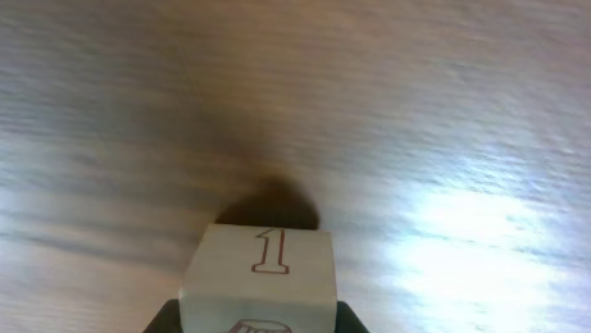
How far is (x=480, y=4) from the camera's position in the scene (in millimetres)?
86

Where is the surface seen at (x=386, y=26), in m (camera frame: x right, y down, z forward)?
(0.018, -0.028, 0.086)

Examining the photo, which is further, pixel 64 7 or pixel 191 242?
pixel 191 242

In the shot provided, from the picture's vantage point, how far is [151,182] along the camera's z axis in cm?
9.8

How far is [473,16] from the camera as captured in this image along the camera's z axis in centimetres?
8.7

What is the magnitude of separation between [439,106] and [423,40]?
0.051ft

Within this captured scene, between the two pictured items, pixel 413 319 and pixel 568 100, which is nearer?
pixel 568 100

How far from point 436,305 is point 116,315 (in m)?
0.095

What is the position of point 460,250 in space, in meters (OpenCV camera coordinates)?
(0.044, 0.023, 0.116)

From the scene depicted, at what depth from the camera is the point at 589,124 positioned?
0.332ft

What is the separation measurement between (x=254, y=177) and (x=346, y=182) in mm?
22

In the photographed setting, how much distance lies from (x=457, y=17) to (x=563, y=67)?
27 mm

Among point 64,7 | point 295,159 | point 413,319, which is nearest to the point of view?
point 64,7

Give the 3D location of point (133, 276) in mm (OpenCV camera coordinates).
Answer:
(-45, 31, 111)

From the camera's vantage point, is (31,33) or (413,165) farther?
(413,165)

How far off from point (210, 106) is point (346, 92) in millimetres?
30

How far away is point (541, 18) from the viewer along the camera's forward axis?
0.290ft

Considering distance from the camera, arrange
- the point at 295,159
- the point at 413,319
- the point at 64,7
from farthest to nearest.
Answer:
1. the point at 413,319
2. the point at 295,159
3. the point at 64,7

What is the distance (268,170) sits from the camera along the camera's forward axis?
99 millimetres

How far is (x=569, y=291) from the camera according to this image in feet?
0.417

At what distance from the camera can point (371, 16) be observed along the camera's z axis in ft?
0.279

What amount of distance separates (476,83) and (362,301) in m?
0.067

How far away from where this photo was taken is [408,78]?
3.62 inches
